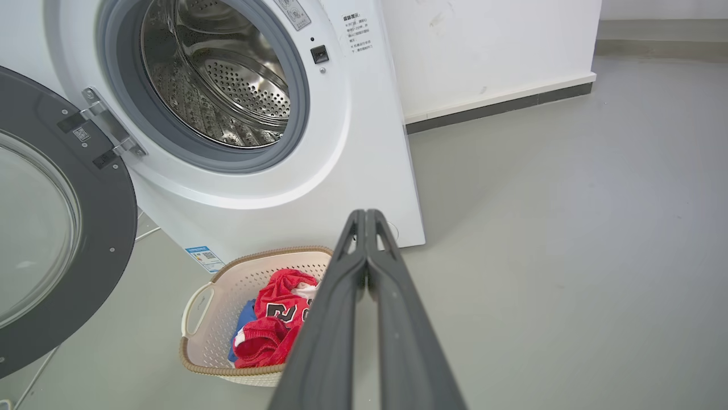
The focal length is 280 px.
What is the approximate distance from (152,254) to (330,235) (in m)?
0.80

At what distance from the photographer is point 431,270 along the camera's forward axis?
2.155 ft

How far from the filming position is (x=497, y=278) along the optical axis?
598mm

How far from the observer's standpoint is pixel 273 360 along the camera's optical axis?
1.587 ft

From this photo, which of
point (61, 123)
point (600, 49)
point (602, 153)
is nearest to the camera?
point (61, 123)

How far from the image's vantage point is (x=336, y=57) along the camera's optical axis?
0.42m

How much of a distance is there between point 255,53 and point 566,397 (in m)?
1.01

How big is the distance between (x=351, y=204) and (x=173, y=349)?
0.58m

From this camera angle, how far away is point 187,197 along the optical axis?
605 millimetres

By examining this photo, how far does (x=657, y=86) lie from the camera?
91.5cm

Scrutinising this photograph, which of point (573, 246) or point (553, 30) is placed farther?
point (553, 30)

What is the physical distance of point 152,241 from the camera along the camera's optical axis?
3.608ft

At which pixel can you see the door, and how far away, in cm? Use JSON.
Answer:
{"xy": [108, 228], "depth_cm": 49.6}

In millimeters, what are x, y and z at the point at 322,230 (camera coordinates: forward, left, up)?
(654, 90, -65)

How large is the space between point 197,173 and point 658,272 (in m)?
0.93

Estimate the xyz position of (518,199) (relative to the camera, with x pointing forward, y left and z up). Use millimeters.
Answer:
(742, -417, 10)

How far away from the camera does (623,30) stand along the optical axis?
117.9cm

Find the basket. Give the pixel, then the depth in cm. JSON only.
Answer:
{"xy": [239, 273], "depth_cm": 64.2}

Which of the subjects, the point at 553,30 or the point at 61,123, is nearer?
the point at 61,123
